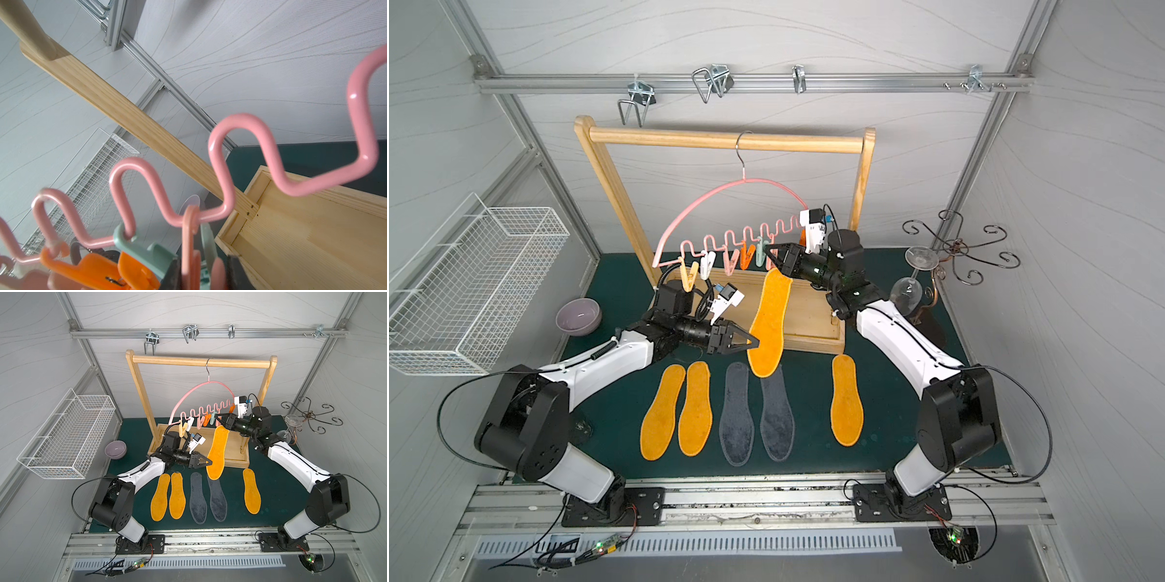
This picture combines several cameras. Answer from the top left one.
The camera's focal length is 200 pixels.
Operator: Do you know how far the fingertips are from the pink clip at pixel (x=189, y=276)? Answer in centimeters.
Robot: 1.2 cm.
